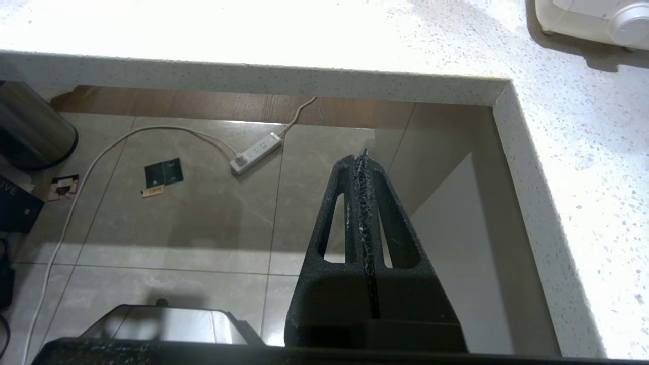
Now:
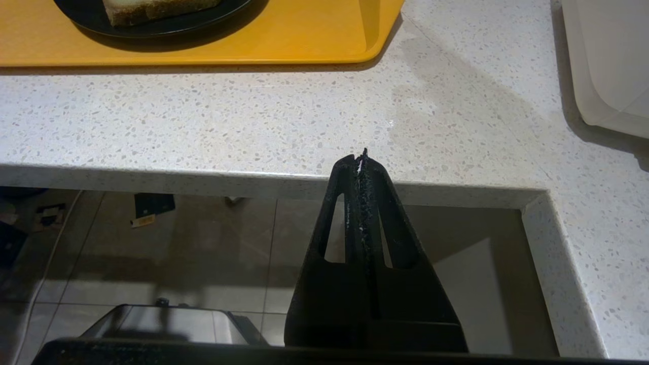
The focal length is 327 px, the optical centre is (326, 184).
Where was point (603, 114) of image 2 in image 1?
[555, 21]
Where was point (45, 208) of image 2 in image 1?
[60, 179]
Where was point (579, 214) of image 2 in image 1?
[535, 98]
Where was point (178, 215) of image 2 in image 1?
[186, 185]
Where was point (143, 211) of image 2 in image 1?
[153, 181]
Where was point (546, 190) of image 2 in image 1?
[510, 80]
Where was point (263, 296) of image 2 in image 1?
[267, 259]
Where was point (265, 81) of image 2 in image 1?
out of view
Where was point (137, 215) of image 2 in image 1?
[147, 185]
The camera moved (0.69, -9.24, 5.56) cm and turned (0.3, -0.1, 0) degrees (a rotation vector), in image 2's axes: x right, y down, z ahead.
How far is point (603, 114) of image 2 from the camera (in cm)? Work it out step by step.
In image 1: (555, 21)
Lens distortion: small
Corrected for the turn = (555, 21) rotated by (-0.3, 0.1, 0) degrees = (555, 23)
Parallax in y = 23 - 114 = -91 px
Pixels from centre = 23 - 184 = -161 px
Depth = (focal length · move down - pixels from centre · move ahead) / parallax = (327 · (-9.24) - (-161) · 5.56) / (-91) = (-3021.48 - (-895.16)) / (-91) = -2126.32 / (-91) = 23.4 cm
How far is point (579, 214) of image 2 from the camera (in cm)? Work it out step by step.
In image 1: (535, 98)
Lens distortion: small
Corrected for the turn = (535, 98) rotated by (-0.3, 0.1, 0) degrees = (536, 100)
Parallax in y = 100 - 214 = -114 px
Pixels from centre = 100 - 184 = -84 px
Depth = (focal length · move down - pixels from centre · move ahead) / parallax = (327 · (-9.24) - (-84) · 5.56) / (-114) = (-3021.48 - (-467.04)) / (-114) = -2554.44 / (-114) = 22.4 cm
